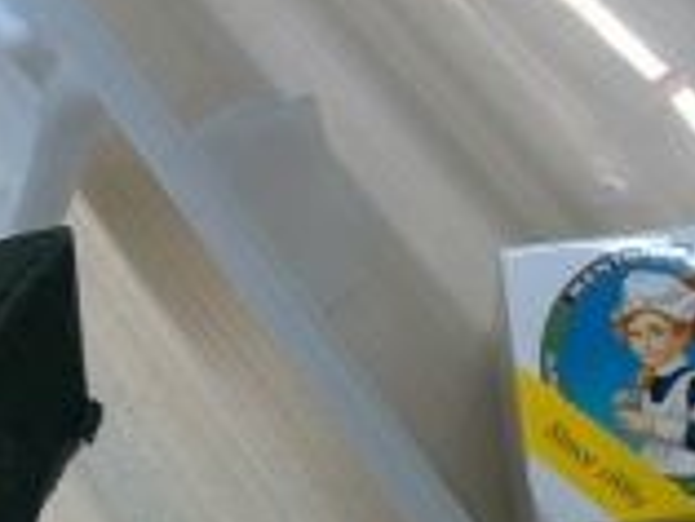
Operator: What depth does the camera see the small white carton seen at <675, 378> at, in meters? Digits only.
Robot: 0.141
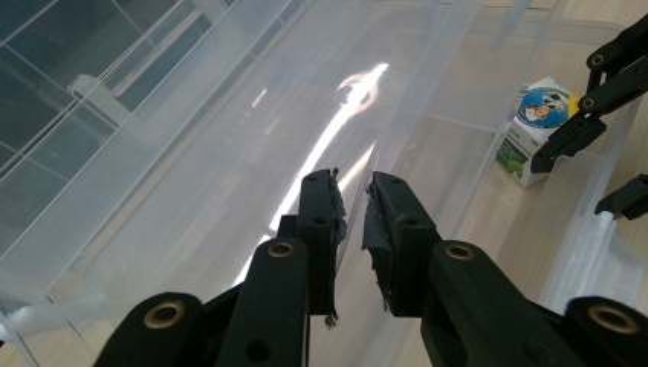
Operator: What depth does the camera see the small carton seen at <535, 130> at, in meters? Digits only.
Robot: 0.228
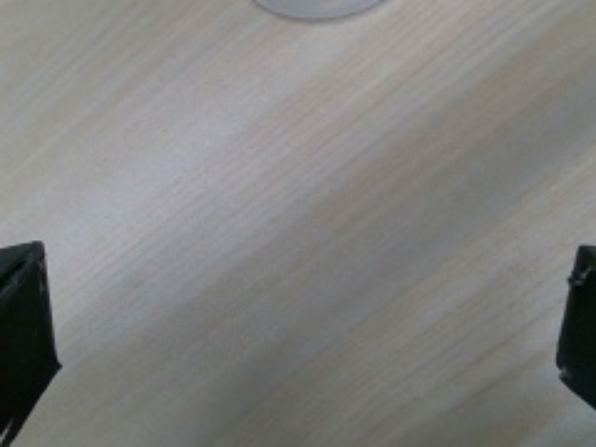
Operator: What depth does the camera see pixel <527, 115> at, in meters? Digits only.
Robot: 0.135
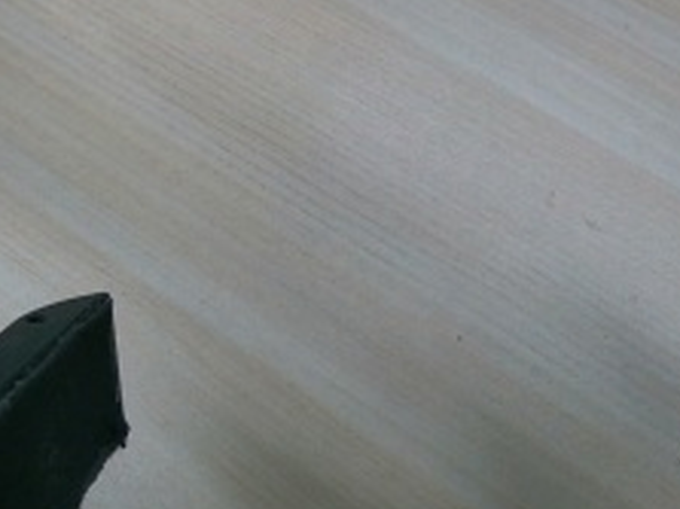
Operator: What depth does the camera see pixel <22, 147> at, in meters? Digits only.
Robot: 0.151
